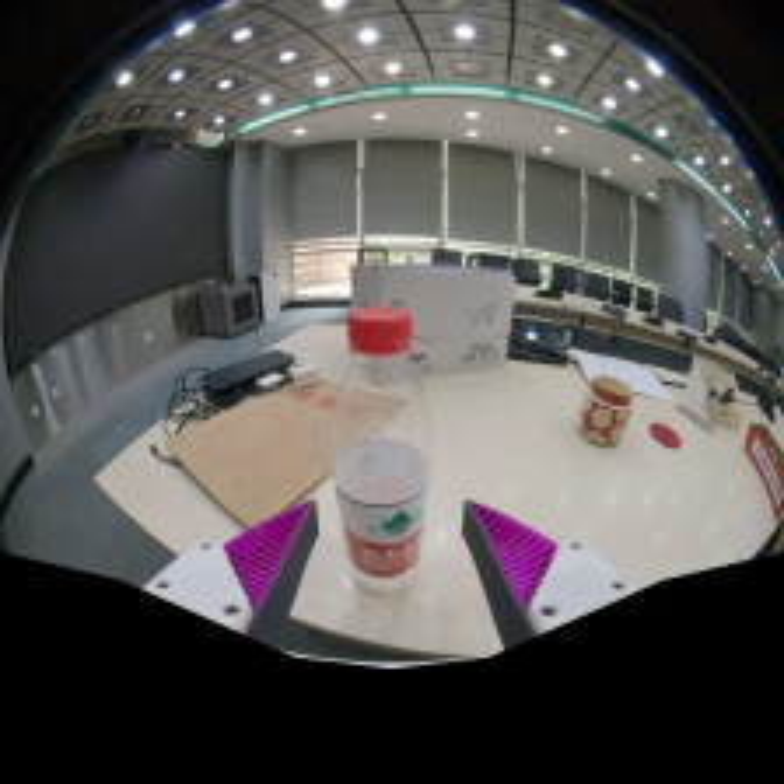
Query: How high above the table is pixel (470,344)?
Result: 0.070 metres
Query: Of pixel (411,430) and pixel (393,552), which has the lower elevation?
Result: pixel (393,552)
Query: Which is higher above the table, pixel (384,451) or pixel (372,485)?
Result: pixel (384,451)
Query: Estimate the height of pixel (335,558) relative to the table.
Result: 0.000 metres
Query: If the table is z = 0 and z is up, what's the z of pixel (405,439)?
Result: 0.162 metres
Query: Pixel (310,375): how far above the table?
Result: 0.024 metres
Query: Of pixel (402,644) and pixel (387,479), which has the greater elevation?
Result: pixel (387,479)
